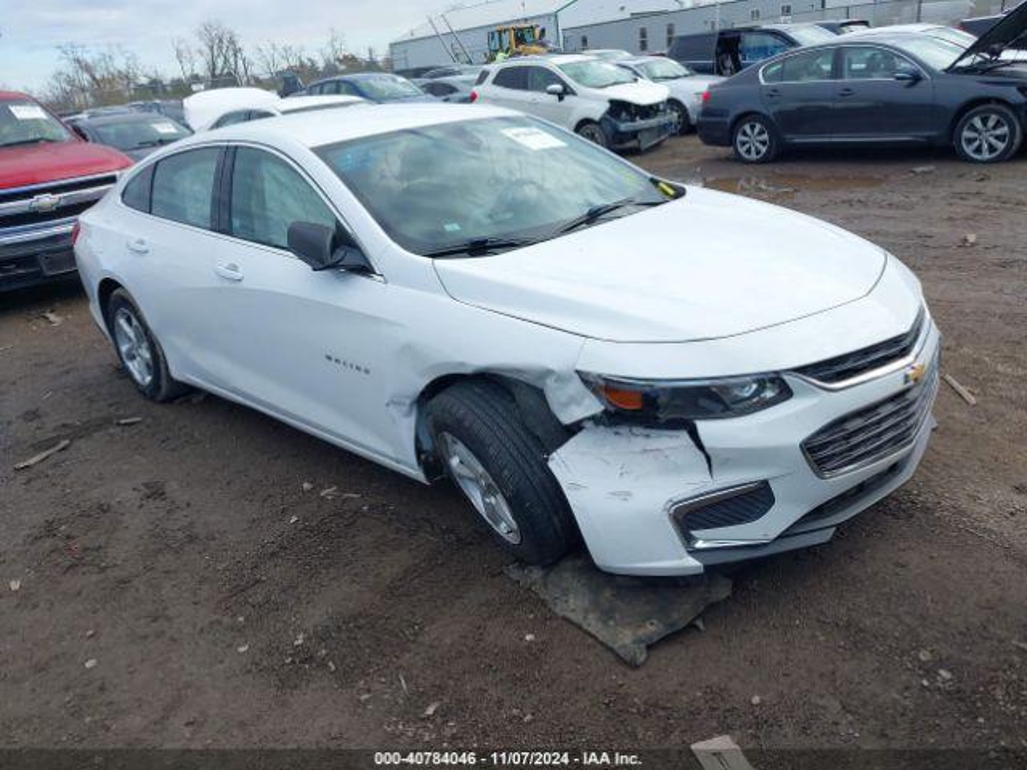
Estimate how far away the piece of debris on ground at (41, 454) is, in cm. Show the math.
Edge pixels: (15, 470), (70, 441)
Actual span: about 36.6 cm
Span in the image = sqrt((70 - 15)^2 + (470 - 441)^2) = 62 px
Focal length: about 880 px
Distance from the camera = focal length * actual span / span in the image = 880 * 36.6 / 62 = 519.5 cm
